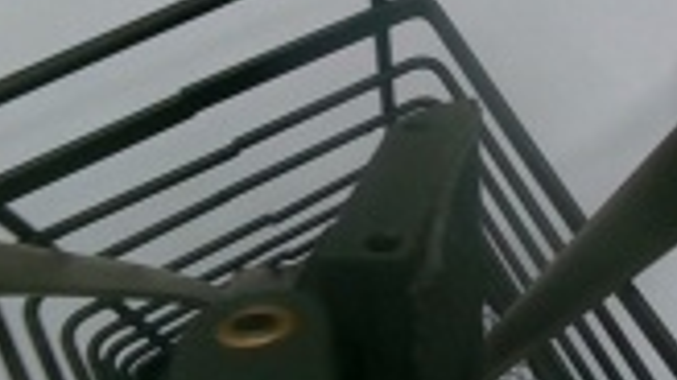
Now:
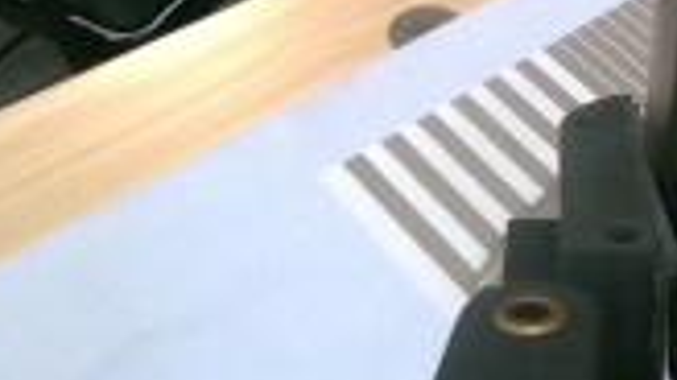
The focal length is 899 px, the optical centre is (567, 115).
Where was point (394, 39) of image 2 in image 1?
out of view
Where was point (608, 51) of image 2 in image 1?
out of view
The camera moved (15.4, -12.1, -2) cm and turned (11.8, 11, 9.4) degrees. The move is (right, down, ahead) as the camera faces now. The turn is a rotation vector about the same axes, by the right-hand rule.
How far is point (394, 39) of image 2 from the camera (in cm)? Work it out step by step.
Match in image 1: out of view, so can't triangulate
Depth: about 52.8 cm
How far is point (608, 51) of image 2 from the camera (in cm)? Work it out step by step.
Match in image 1: out of view, so can't triangulate
Depth: about 52.2 cm
